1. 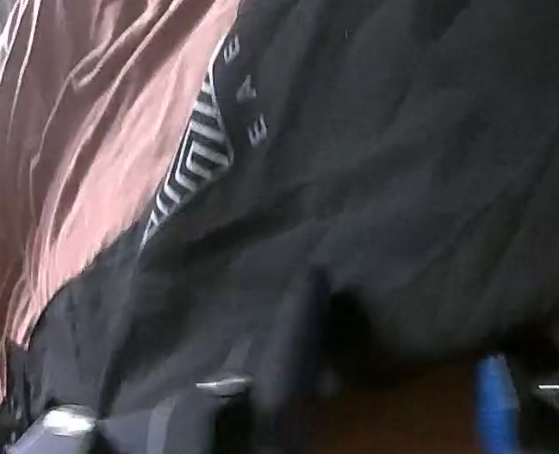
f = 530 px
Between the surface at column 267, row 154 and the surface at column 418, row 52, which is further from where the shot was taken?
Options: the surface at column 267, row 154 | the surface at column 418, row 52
the surface at column 267, row 154

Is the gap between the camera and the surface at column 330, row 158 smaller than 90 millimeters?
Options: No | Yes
No

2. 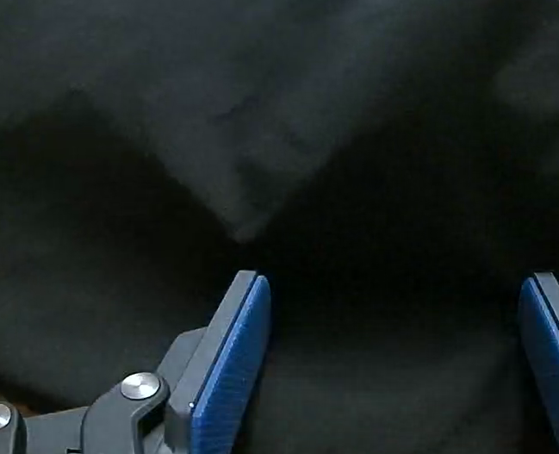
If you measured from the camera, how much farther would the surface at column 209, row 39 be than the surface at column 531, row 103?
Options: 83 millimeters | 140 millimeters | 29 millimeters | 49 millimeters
29 millimeters

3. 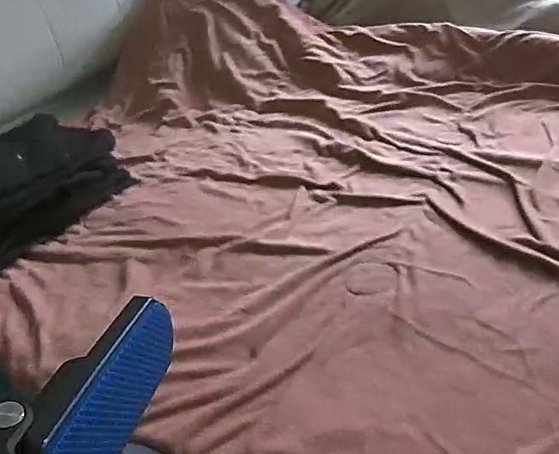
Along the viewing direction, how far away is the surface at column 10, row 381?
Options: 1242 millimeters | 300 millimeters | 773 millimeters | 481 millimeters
481 millimeters

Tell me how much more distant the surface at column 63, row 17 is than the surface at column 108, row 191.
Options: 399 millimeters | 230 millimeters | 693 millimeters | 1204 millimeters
399 millimeters

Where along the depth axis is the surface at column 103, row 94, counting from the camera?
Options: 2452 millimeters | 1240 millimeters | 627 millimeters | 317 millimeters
1240 millimeters

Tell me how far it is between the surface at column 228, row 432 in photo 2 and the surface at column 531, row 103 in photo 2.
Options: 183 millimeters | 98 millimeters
98 millimeters

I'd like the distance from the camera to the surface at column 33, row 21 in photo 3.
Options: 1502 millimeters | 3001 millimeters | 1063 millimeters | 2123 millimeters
1063 millimeters

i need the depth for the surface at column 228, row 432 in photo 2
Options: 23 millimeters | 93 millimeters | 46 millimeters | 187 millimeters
93 millimeters

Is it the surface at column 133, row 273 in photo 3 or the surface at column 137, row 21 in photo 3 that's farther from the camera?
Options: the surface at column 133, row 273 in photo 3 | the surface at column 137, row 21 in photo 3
the surface at column 137, row 21 in photo 3

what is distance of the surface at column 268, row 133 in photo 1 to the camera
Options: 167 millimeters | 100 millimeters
167 millimeters

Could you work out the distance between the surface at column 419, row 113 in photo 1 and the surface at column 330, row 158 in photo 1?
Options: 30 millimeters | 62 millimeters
30 millimeters

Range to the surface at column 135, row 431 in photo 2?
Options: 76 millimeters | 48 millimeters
76 millimeters

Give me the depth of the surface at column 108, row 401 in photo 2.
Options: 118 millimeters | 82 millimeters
82 millimeters

